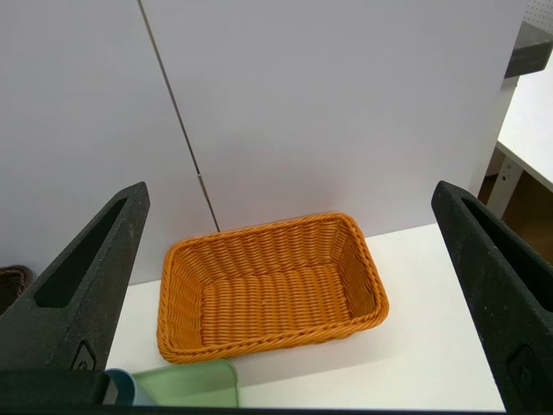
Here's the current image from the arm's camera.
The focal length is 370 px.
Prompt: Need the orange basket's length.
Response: About 0.300 metres

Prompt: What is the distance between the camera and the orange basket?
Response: About 0.609 metres

